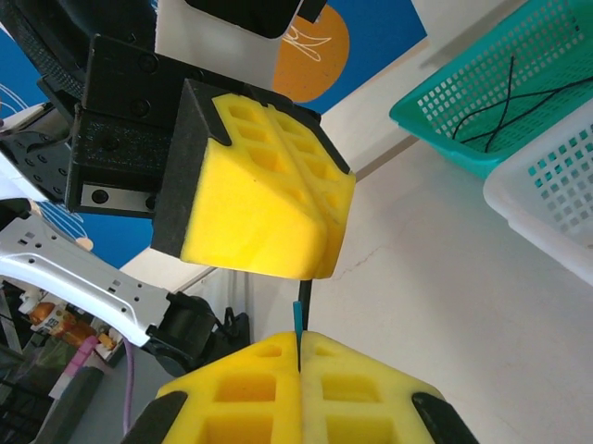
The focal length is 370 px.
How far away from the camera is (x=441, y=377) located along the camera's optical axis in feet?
1.112

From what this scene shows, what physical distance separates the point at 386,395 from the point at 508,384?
1.006 feet

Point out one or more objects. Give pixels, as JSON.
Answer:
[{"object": "blue cable", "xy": [296, 319]}]

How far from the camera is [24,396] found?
262.5 centimetres

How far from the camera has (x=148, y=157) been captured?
13.6 cm

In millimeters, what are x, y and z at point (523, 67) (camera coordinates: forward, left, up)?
(547, -347, 234)

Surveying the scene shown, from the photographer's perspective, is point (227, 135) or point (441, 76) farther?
point (441, 76)

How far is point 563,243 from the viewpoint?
245 mm

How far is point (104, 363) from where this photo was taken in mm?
776

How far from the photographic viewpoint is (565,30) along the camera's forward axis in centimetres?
53.3

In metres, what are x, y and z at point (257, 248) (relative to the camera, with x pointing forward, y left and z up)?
(0.091, 0.009, -0.007)

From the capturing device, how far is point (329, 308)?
1.630 feet

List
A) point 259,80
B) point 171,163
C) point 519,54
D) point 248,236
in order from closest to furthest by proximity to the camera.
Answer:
point 248,236 → point 171,163 → point 259,80 → point 519,54

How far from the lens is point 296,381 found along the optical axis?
68 mm

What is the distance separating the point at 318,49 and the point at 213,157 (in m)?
0.597

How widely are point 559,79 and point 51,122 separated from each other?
630 millimetres

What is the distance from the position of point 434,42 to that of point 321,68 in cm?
20.3

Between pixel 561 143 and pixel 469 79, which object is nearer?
pixel 561 143
